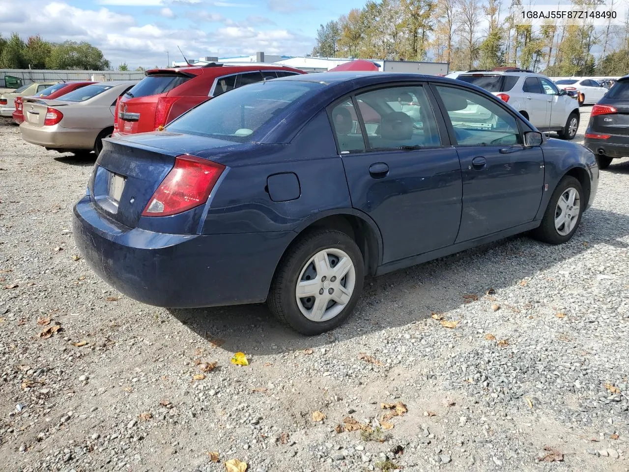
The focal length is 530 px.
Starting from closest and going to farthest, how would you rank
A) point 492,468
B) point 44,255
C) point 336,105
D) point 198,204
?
point 492,468, point 198,204, point 336,105, point 44,255

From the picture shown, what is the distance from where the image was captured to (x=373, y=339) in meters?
3.56

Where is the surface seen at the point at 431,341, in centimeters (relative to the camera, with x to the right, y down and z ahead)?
(78, 71, 352)

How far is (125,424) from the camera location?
268 cm

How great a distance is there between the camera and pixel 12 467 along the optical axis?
2.38 metres

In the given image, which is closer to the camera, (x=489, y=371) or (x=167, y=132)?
(x=489, y=371)

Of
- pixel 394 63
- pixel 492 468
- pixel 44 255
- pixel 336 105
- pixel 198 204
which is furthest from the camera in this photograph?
pixel 394 63

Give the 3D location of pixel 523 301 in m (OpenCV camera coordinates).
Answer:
(1.64, 0.51, 4.14)

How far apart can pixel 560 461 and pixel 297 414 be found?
1.28m

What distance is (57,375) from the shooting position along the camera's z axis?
310cm

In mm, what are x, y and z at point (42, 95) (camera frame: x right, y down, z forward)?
(-7251, -3753, 14070)

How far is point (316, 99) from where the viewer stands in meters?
3.51

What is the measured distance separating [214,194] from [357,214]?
102 centimetres

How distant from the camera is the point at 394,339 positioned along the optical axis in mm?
3561

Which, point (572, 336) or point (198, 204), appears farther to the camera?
point (572, 336)

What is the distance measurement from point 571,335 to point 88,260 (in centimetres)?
329

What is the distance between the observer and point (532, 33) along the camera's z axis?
53.0 metres

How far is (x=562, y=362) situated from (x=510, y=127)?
2303mm

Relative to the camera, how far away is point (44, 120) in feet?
33.9

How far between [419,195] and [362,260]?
665 millimetres

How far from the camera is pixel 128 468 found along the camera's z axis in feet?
7.84

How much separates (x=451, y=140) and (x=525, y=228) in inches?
55.6

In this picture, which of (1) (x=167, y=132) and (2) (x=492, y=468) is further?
(1) (x=167, y=132)
